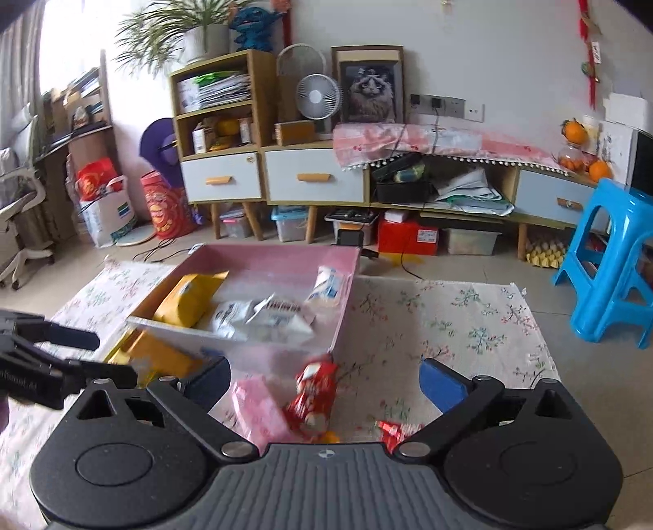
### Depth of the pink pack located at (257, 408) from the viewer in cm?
23 centimetres

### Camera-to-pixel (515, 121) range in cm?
94 centimetres

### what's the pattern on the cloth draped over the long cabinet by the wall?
pink and white check

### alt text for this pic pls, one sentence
Two black robot grippers in front of a pink bin of snack packets on a floral cloth, with a low cabinet and a blue stool behind.

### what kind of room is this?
a cluttered living room

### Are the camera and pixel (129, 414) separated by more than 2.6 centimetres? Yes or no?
Yes

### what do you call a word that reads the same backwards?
a palindrome

